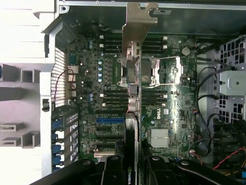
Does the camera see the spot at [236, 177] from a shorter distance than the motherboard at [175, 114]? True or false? true
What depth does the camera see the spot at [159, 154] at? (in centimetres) 40.2 cm
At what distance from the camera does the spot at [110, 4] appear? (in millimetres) 249 mm
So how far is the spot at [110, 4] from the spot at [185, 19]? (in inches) 5.8 in
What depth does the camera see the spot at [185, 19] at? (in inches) 12.1 in
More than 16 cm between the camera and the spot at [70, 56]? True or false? true
